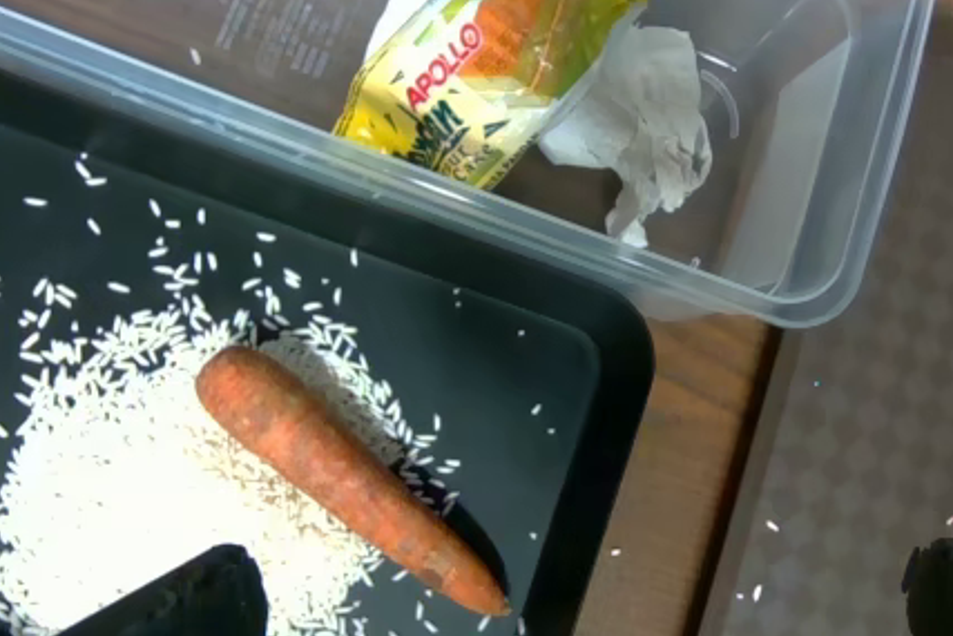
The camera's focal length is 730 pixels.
- what sideways move puts the gripper in line with the carrot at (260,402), in millimetres? Digits only. Positive means right.
= -100
- To center the gripper on the black tray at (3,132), go left or right?
= left
- What's the approach-axis offset to the black tray from the fingertips, in millimetres? Digits only.
= 179
